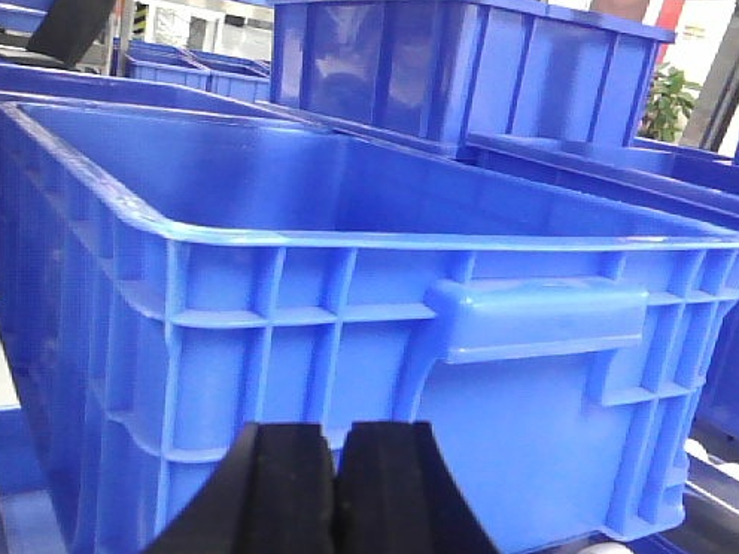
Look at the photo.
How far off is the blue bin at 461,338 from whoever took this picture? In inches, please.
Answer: About 10.0 inches
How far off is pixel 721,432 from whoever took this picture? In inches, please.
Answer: About 23.3 inches
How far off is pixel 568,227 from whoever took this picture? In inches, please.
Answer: About 18.9 inches
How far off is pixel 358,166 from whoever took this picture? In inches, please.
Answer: About 27.0 inches
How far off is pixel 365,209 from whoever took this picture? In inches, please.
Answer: About 26.7 inches
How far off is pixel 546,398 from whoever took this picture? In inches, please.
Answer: About 12.9 inches
